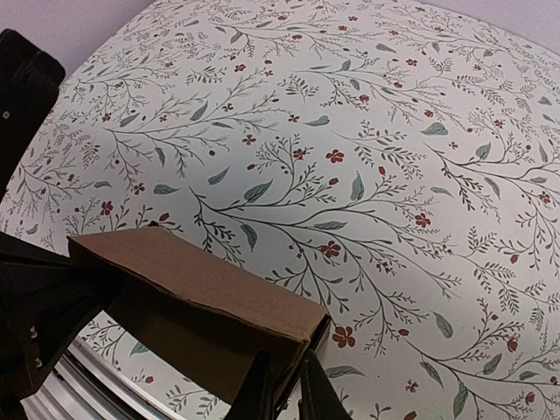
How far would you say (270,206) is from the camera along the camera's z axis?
0.273 m

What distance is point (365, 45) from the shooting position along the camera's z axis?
37.2 cm

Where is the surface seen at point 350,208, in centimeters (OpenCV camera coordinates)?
(6.2, 0.0, 26.2)

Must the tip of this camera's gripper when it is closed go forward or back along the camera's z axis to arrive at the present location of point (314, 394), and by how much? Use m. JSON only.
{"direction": "back", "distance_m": 0.028}

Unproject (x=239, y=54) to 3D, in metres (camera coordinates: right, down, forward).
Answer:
(-0.061, -0.223, 0.392)

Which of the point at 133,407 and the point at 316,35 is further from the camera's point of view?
the point at 316,35

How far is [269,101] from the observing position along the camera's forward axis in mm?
336

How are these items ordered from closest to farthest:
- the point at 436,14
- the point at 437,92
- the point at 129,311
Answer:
1. the point at 129,311
2. the point at 437,92
3. the point at 436,14

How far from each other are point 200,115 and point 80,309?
27.6 cm

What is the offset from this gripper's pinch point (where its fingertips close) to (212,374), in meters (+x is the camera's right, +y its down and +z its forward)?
(-0.035, 0.029, 0.035)

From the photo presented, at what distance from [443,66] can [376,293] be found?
325 millimetres

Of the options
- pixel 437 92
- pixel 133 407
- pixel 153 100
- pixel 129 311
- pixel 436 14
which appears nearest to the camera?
pixel 129 311

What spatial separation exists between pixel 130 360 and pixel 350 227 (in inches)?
9.11

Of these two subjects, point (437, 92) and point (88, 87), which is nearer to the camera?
point (437, 92)

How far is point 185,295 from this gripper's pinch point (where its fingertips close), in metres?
0.044

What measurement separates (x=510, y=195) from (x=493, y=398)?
197 mm

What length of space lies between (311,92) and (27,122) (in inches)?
12.54

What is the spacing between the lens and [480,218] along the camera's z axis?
0.240 meters

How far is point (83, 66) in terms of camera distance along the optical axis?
47.6cm

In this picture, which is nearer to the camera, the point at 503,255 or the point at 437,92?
the point at 503,255

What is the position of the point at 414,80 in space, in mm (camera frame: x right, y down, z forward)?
(169, -163, 331)

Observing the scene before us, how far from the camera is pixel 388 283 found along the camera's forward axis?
22.9cm

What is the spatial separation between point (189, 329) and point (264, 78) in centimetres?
31.8

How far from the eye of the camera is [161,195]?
0.295 meters

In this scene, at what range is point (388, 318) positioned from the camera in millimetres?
216

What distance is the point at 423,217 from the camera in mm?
250

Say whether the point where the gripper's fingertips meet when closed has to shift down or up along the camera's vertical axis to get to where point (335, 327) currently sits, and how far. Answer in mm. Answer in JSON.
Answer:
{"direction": "down", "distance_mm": 41}
